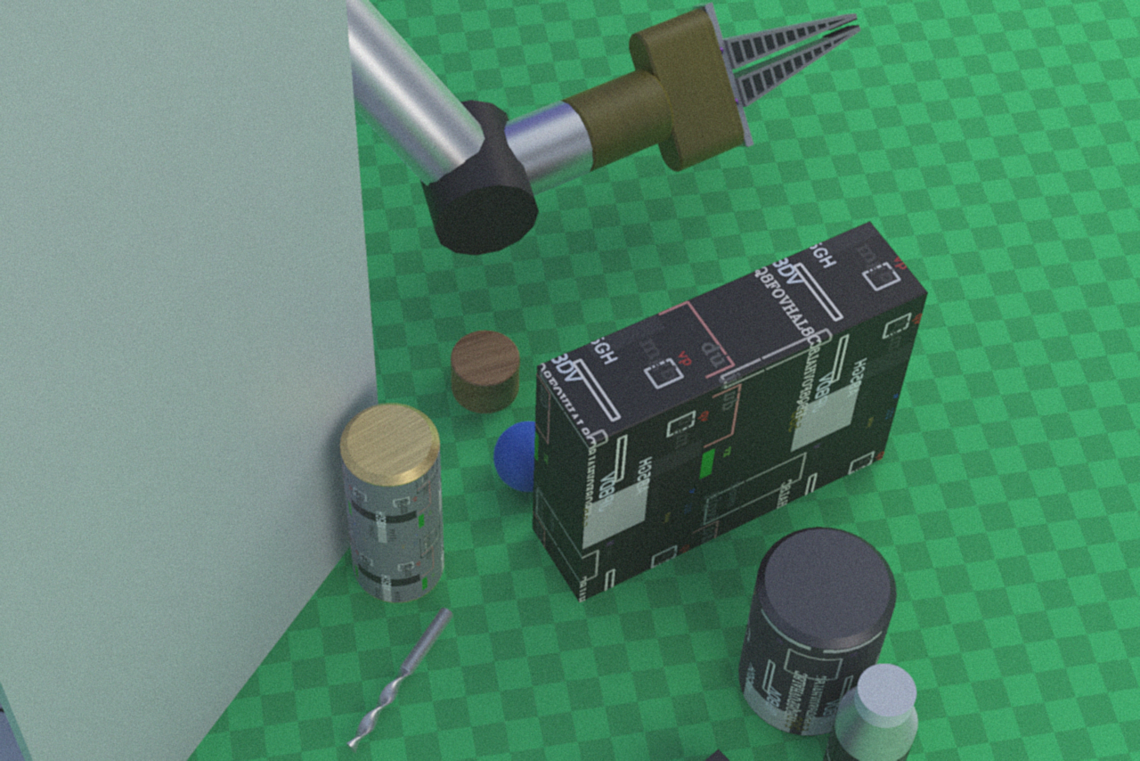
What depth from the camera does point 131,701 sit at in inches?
41.72

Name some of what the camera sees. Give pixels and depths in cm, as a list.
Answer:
- cylinder (484, 372): 128.1 cm

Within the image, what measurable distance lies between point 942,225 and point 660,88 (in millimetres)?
226

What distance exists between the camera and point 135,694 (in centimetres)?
106.1

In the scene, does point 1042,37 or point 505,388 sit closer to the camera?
point 505,388

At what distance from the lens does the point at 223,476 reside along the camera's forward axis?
3.404ft

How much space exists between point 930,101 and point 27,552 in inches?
31.10

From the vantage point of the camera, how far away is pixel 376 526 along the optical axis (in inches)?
45.33

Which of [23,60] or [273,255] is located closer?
[23,60]

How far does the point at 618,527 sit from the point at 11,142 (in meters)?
0.514

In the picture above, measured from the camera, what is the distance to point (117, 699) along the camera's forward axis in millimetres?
1042

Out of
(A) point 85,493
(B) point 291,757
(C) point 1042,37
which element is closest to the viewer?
(A) point 85,493

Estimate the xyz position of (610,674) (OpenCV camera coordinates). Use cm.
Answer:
(2.3, 16.6, 120.1)

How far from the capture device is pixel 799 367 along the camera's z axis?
1.144 meters

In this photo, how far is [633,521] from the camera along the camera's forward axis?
1183mm

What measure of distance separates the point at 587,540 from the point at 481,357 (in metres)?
0.167

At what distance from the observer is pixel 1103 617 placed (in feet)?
4.039

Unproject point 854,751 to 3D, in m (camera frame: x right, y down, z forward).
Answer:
(0.148, 0.193, 1.102)
